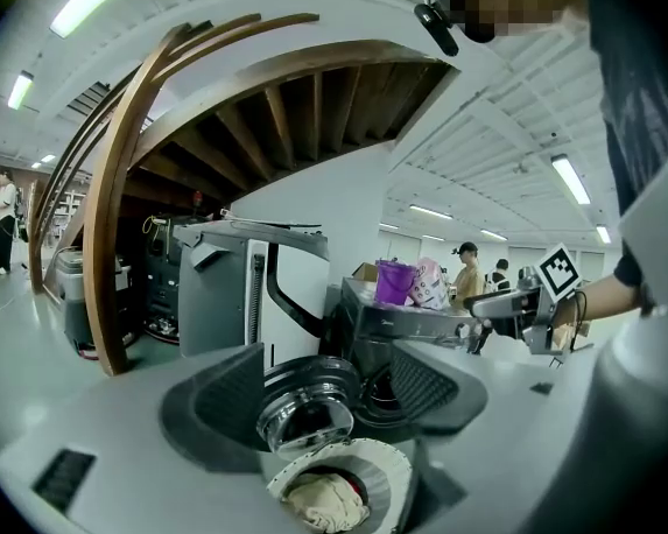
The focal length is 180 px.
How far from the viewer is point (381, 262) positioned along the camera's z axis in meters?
0.72

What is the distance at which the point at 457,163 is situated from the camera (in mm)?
2048

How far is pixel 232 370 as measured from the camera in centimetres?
6.4

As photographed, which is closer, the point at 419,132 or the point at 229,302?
the point at 229,302

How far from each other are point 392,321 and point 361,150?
197.5 centimetres

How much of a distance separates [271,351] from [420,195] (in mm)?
4108

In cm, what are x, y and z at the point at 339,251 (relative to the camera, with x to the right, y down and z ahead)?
(6.9, -18.3, 204.0)

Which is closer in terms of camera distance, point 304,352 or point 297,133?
point 304,352

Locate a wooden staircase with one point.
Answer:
(128, 189)

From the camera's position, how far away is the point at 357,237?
81.18 inches

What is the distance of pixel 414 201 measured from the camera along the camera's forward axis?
3929 mm

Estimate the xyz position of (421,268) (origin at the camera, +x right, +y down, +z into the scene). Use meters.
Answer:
(0.395, 0.011, 0.754)

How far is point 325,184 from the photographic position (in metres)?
1.84

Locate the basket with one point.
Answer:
(392, 472)

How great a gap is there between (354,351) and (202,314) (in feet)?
2.04

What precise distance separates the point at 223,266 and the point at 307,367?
1.519 ft

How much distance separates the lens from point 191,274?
22.33 inches

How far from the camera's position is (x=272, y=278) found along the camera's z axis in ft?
2.14

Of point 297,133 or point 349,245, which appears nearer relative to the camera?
point 297,133
